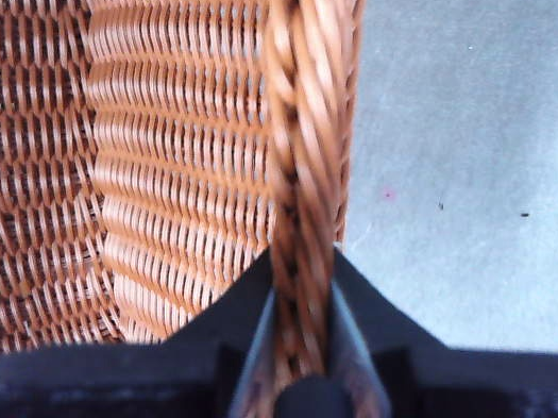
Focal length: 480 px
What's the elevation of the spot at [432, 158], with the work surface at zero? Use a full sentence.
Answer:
The spot at [432, 158] is 0 mm above the work surface.
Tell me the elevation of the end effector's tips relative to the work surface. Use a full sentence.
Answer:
The tool tip's height over the work surface is 223 mm.
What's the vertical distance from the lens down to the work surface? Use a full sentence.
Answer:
The lens's height over the work surface is 355 mm.
